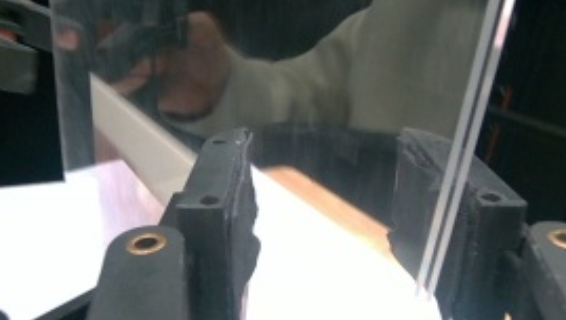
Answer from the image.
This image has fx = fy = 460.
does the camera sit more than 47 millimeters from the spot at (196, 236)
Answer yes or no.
yes

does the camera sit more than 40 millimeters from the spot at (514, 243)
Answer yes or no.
yes

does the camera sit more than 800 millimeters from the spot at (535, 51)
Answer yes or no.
yes

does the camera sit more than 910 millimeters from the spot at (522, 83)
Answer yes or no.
yes

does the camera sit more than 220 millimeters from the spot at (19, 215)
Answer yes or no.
yes

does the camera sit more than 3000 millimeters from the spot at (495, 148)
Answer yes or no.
no

